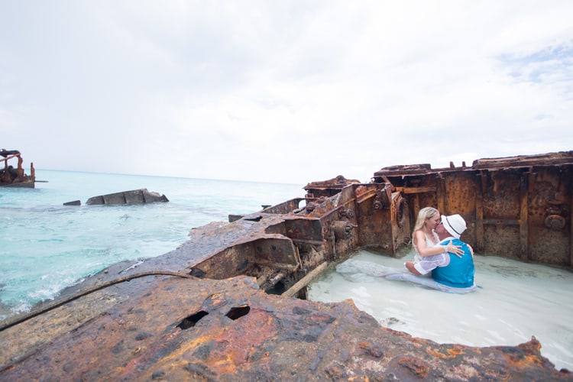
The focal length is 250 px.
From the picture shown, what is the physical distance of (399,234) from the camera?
5.57 meters

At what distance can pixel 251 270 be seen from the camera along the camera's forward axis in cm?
339

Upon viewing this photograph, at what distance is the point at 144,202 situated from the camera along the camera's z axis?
2231cm

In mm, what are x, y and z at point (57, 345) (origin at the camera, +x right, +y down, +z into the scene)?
(-1412, 955, 1573)

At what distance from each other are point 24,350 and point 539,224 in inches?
291

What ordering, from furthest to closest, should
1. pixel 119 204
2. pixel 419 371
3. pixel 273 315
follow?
pixel 119 204, pixel 273 315, pixel 419 371

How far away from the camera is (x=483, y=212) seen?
5.36 meters

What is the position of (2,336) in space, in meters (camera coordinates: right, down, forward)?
(-2.47, 1.27, 2.22)

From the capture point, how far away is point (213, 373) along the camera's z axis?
122 centimetres

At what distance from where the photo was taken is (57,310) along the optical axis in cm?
250

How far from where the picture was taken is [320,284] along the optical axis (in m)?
4.19

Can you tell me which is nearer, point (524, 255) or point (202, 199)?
point (524, 255)

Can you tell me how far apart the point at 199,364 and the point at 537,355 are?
1.58 meters

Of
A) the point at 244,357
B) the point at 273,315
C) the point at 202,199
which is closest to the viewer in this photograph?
the point at 244,357

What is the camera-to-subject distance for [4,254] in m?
7.29

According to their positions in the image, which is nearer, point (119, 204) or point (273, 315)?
point (273, 315)

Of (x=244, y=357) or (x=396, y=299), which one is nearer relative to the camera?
(x=244, y=357)

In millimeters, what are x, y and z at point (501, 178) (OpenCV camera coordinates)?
(4303, -252, 5102)

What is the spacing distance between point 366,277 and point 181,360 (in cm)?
357

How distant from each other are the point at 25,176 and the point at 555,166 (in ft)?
134

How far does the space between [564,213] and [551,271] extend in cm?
108

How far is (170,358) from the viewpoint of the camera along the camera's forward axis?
1.35 metres

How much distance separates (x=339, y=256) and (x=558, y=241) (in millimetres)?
4007
